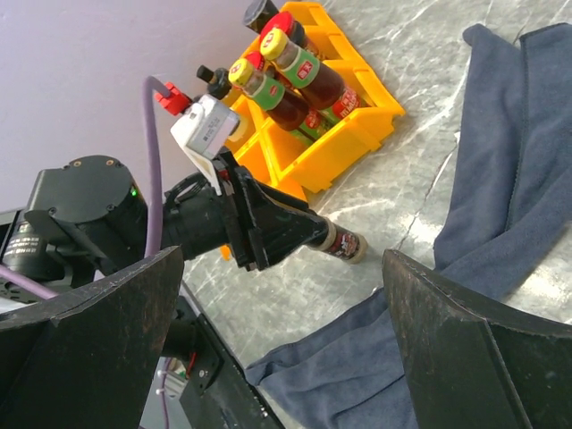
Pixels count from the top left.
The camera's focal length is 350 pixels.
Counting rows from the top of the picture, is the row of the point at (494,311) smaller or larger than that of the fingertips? Larger
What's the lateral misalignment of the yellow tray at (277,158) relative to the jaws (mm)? Left: 19mm
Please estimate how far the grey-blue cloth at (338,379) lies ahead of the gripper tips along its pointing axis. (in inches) Approx. 1.0in
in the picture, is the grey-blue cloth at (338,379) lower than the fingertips Yes
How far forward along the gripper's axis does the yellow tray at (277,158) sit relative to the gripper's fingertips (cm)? Approx. 29.8cm
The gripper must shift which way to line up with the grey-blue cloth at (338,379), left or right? Right
